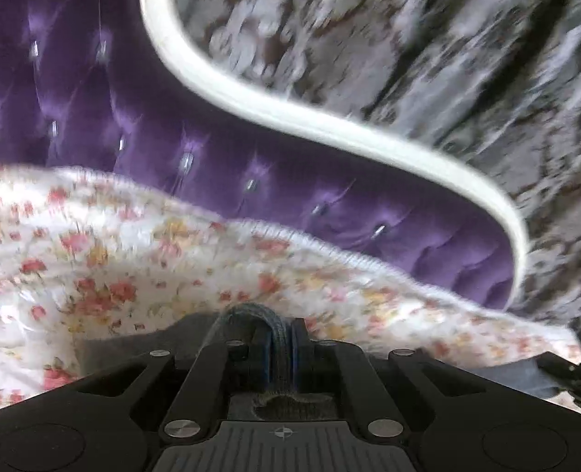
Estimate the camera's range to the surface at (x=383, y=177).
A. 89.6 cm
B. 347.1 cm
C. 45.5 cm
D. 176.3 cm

C.

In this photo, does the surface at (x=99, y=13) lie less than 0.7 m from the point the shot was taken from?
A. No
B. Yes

B.

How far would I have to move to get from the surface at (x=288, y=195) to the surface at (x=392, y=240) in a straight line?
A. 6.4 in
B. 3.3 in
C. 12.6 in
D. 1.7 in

A.

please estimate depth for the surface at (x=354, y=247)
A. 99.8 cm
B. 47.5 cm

B.

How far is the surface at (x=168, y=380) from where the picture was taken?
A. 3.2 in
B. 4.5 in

A.

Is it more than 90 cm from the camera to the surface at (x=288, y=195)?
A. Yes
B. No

B.

